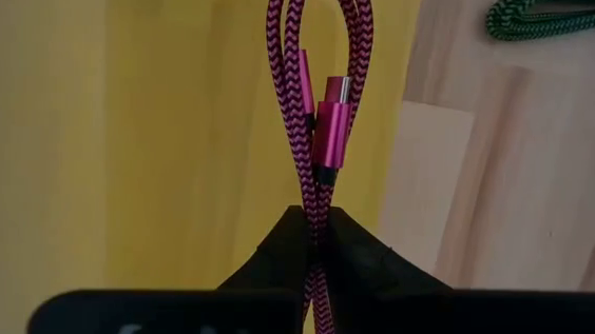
the metal plug at pixel (331, 133) camera range	9 cm
3D dist the surface at (326, 316) to the metal plug at pixel (331, 133)	5 cm
distance between the surface at (233, 38) and the surface at (251, 118)	4 cm
the surface at (290, 124)-to-surface at (233, 38) depth gap	6 cm
the surface at (391, 40) or the surface at (326, 316) in front	the surface at (326, 316)
the surface at (3, 207) depth value	16 cm
